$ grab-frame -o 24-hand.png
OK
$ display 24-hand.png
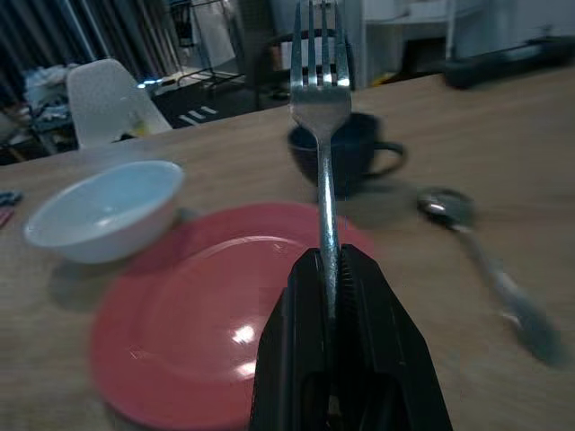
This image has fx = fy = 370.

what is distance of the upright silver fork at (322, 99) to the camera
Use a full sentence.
The estimated depth of the upright silver fork at (322, 99) from the camera is 0.139 meters.
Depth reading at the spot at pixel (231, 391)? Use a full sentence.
The photo places the spot at pixel (231, 391) at a depth of 0.183 meters.
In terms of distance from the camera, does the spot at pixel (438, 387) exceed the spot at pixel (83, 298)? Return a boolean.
False
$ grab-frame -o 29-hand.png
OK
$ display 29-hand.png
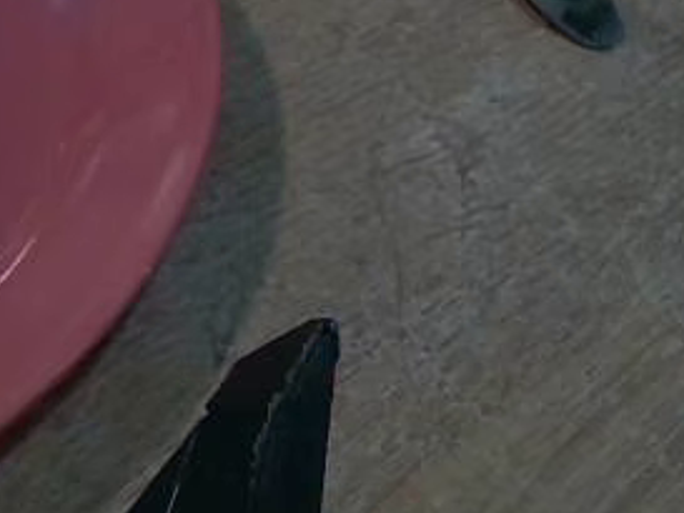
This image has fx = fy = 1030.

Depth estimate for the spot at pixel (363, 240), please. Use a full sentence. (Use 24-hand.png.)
The z-distance from the camera to the spot at pixel (363, 240) is 0.263 meters.
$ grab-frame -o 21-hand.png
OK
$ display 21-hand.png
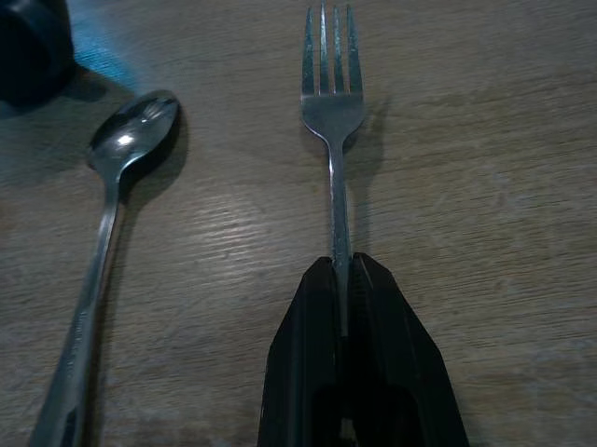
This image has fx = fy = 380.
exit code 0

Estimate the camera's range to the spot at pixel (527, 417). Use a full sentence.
The range from the camera to the spot at pixel (527, 417) is 0.089 meters.
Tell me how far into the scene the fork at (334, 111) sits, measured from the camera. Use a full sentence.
Measured from the camera, the fork at (334, 111) is 0.132 meters away.
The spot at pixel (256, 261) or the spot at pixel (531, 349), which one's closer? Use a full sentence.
Looking at the spot at pixel (531, 349) and the spot at pixel (256, 261), what sits nearer the lens is the spot at pixel (531, 349).
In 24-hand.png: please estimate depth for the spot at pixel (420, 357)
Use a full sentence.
In camera coordinates, the spot at pixel (420, 357) has a depth of 0.065 meters.
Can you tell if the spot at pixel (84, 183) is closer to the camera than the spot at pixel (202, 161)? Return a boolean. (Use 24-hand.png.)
True
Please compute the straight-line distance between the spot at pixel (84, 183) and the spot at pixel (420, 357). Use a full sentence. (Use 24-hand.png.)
The spot at pixel (84, 183) and the spot at pixel (420, 357) are 0.410 meters apart.
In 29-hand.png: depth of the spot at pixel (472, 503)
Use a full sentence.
From where the picture was taken, the spot at pixel (472, 503) is about 0.186 meters away.
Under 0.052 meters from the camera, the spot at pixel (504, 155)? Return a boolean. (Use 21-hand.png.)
False
